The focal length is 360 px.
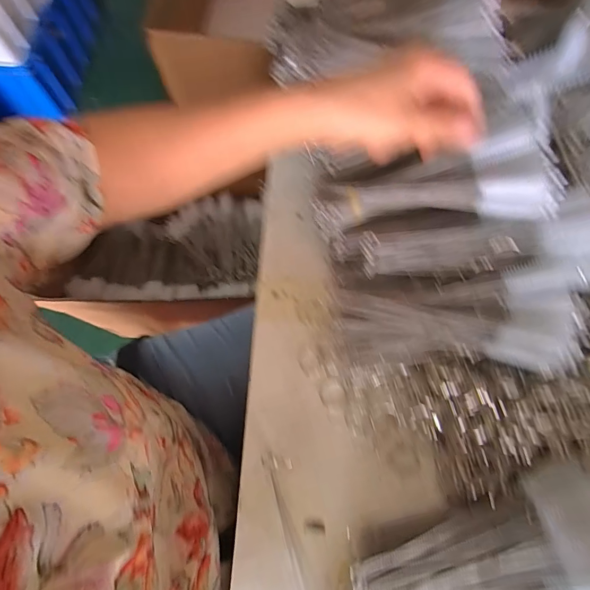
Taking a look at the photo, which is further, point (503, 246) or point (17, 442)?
point (503, 246)

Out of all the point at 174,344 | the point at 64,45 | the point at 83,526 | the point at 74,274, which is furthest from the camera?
the point at 64,45

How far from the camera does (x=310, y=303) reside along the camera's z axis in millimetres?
367

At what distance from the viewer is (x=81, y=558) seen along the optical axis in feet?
0.579

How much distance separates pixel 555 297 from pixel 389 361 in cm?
14.6

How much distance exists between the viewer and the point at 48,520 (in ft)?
0.568

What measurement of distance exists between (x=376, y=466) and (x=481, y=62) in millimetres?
415

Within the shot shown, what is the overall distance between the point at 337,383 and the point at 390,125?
8.69 inches

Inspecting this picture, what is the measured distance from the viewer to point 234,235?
34.66 inches

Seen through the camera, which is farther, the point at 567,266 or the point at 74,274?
the point at 74,274

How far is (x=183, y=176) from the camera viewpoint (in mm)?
292

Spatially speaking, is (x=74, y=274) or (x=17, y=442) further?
(x=74, y=274)

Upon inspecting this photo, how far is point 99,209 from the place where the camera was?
29.5cm

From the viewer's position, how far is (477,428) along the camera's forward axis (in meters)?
0.303

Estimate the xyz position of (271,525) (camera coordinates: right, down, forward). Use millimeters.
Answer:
(-20, 197, 312)

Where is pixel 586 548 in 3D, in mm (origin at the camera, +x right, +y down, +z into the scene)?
(200, 174, 250)

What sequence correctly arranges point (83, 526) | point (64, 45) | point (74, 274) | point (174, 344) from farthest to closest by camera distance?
1. point (64, 45)
2. point (74, 274)
3. point (174, 344)
4. point (83, 526)

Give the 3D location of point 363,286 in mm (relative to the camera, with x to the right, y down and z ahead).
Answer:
(65, -8, 346)

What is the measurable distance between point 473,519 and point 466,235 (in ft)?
0.761

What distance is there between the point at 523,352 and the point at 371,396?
0.131 m

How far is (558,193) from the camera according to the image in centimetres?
29.5

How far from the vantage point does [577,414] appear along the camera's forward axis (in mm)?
290

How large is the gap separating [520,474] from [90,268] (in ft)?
2.686
